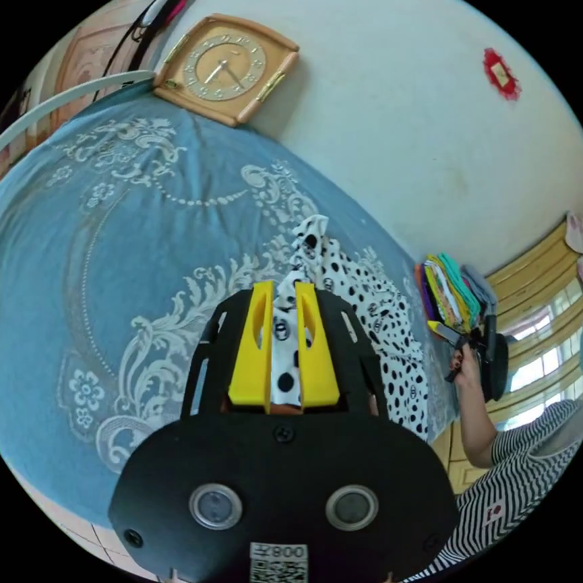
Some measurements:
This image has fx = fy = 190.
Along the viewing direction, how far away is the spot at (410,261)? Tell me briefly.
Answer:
The spot at (410,261) lies at roughly 150.0 cm from the camera.
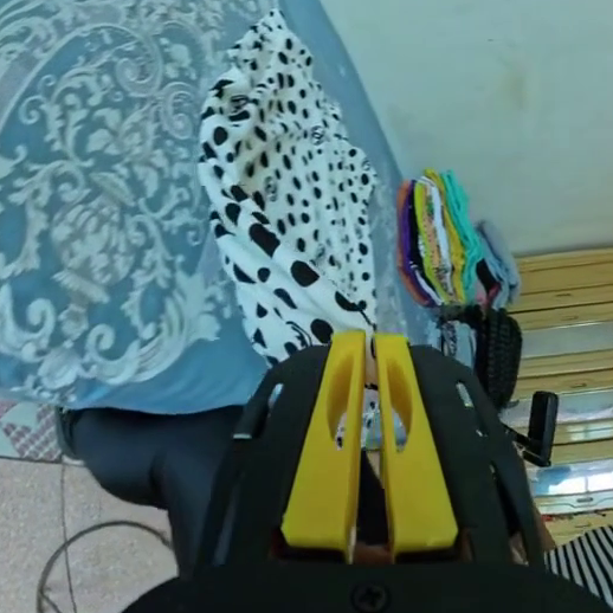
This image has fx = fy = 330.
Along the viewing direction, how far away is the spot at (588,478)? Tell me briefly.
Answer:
The spot at (588,478) lies at roughly 168.6 cm from the camera.
